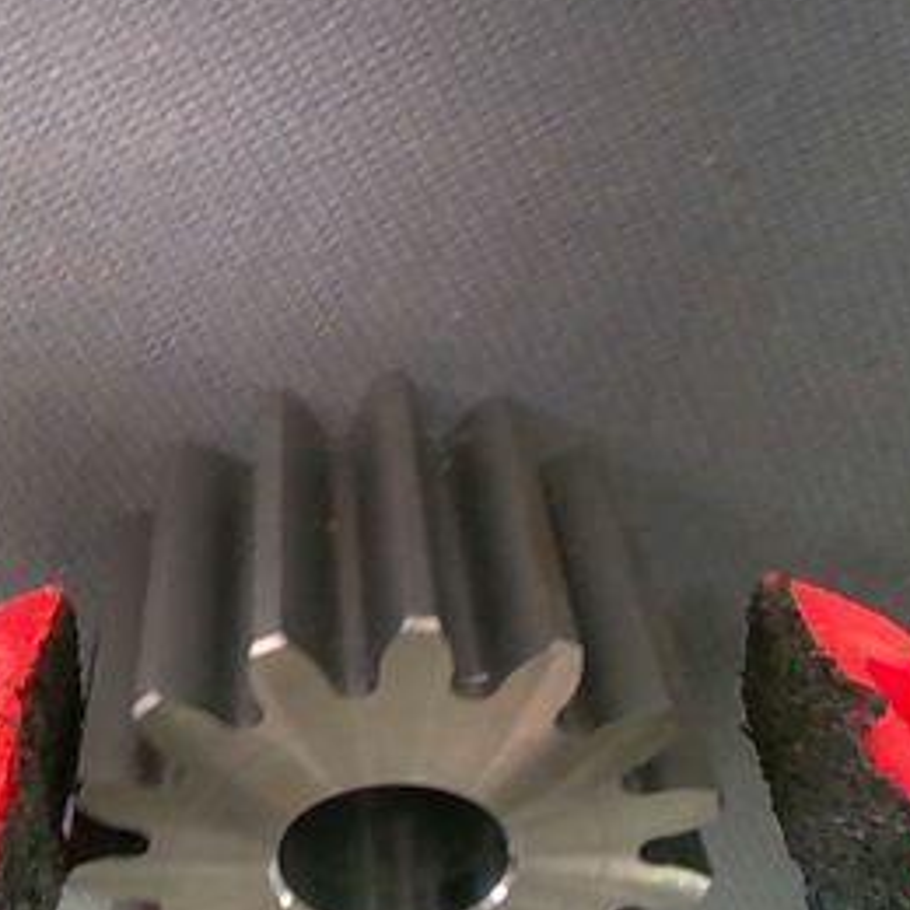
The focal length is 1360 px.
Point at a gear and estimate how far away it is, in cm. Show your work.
Pixel: (383, 736)
Edges: (97, 692), (677, 728)
Span in the image = √((677 − 97)² + (728 − 692)²) = 581 px
Actual span ≈ 3.6 cm
Depth = focal length × actual span ÷ span in the image = 1360 × 3.6 ÷ 581 = 8.4 cm
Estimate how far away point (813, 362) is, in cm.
9.4
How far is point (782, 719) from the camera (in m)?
0.09
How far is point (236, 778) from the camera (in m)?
0.08
